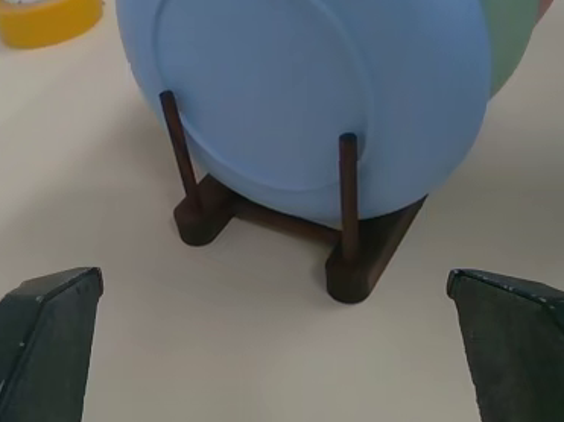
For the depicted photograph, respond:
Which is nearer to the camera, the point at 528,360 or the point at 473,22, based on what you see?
the point at 528,360

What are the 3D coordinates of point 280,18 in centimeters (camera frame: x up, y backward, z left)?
(7.0, -22.5, 0.1)

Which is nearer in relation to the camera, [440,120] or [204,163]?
[440,120]

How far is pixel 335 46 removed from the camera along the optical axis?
8.78 inches

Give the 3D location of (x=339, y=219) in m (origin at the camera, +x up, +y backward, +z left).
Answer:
(-0.004, -0.289, -0.027)

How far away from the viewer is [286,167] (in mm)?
274

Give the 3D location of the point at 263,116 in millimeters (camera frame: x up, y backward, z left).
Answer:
(40, -260, 8)

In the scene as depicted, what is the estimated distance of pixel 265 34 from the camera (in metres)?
0.232

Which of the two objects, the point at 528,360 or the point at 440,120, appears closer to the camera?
the point at 528,360

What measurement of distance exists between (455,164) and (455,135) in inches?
0.75

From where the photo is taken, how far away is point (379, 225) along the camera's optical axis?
0.300m

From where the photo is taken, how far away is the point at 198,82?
26.4cm

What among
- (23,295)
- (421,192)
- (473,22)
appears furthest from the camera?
(421,192)

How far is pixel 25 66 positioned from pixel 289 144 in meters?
0.344

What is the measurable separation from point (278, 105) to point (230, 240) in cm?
10.2

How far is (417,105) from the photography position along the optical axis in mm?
231

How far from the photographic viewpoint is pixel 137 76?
0.929 feet

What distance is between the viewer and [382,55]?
0.220 metres

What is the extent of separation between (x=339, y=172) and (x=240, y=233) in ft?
0.322

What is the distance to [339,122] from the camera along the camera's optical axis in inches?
9.62

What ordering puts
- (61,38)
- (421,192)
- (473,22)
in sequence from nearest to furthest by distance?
(473,22), (421,192), (61,38)

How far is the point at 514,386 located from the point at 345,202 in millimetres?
177

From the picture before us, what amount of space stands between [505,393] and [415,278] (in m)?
0.215
